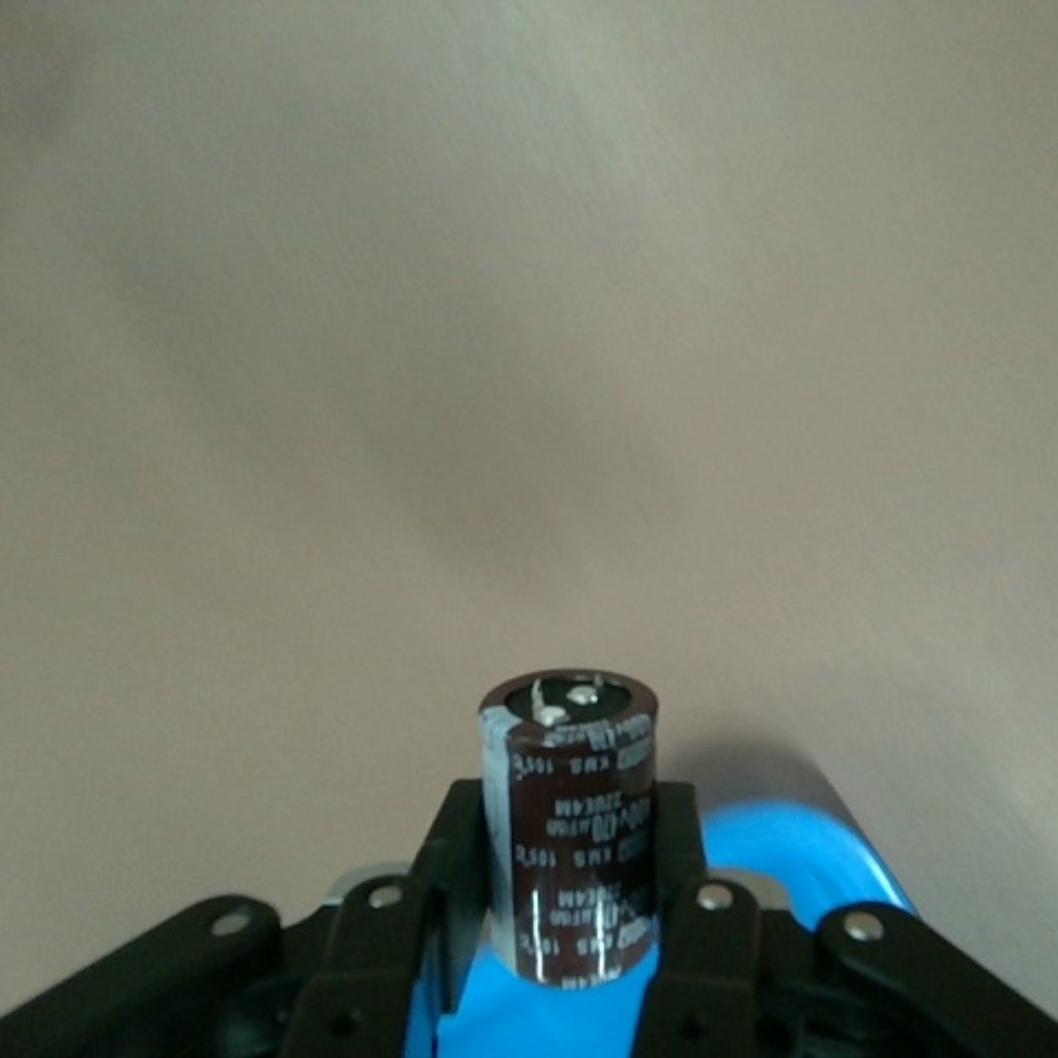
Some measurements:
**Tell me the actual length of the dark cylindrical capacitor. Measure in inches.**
2.1 inches.

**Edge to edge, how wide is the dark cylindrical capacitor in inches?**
1.1 inches.

